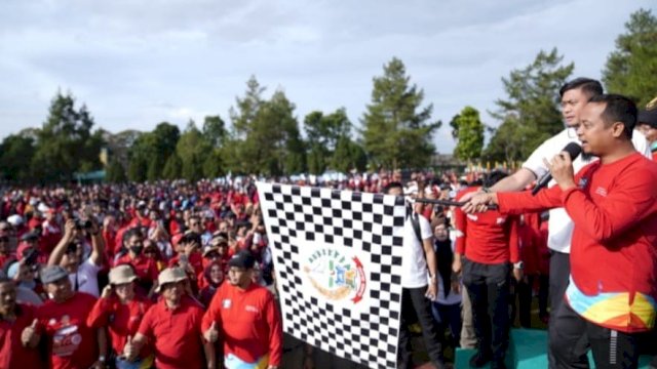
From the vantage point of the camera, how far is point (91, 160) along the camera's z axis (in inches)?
2422

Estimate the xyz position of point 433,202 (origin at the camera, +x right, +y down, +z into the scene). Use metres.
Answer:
(0.66, 0.11, 2.93)

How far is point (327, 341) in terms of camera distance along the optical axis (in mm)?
3771

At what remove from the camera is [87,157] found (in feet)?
200

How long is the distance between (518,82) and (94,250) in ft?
151

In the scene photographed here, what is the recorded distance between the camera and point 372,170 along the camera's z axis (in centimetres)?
5434

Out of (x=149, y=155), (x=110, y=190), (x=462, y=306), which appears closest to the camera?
(x=462, y=306)

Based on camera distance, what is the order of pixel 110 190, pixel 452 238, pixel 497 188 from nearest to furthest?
1. pixel 497 188
2. pixel 452 238
3. pixel 110 190

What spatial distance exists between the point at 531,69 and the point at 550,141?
45.9 metres

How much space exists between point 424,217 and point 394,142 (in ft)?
140

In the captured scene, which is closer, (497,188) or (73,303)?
(497,188)

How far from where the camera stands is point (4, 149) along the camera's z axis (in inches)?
2427

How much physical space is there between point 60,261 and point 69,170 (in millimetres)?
59463

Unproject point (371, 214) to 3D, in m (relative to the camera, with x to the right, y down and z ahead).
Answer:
(0.30, 0.21, 3.33)

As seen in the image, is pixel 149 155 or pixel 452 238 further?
pixel 149 155

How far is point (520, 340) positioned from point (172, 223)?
934cm

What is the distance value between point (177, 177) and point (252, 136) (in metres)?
12.8

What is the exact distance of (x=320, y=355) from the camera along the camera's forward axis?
224 inches

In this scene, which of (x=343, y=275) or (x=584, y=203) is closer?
(x=584, y=203)

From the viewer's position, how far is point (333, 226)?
11.5ft

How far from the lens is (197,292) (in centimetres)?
577

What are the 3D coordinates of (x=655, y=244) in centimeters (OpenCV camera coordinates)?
(163, 30, 233)

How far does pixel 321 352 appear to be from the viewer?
569 centimetres
